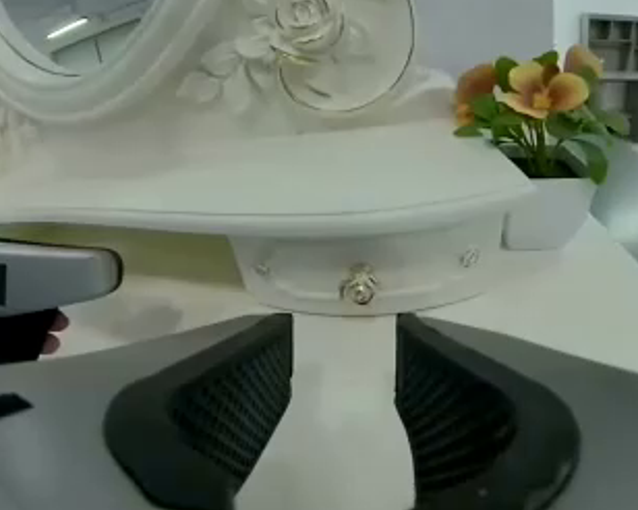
How far does the silvery knob near (357, 289) lie from the point of view of this shot?
187 mm

Which is at a greater distance from the camera, the point at (220, 63) or the point at (369, 158)?
the point at (220, 63)

Can you tell me whether the point at (564, 229) or the point at (585, 156) is closer to the camera?
the point at (585, 156)

Distance of the point at (336, 92) from the lens?
225 mm

distance from the point at (585, 156) to the silvery knob near (357, 289)?
169 mm

depth from camera for the point at (204, 322)
233 mm

Say whether the point at (334, 59) is located less than 480 mm from the camera that shot this. (Y/N)
Y

